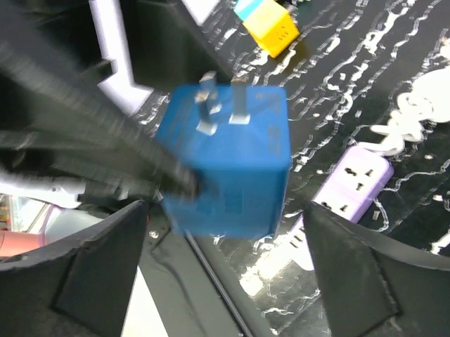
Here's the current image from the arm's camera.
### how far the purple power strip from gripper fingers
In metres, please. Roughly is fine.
About 0.23 m

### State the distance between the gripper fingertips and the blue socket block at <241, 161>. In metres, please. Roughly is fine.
About 0.05 m

